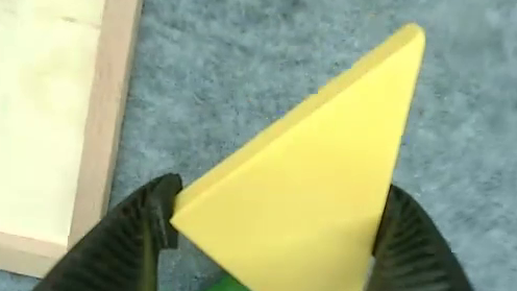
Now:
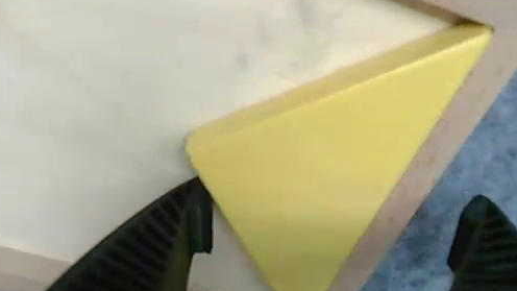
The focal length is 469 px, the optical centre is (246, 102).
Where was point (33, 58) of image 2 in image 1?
out of view
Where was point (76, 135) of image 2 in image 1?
out of view
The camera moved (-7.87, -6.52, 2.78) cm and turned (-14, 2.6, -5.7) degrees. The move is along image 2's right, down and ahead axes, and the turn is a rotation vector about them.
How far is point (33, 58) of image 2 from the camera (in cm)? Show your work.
In image 1: out of view, so can't triangulate
Depth ~ 10.3 cm
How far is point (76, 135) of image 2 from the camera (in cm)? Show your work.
In image 1: out of view, so can't triangulate
Depth ~ 11.2 cm
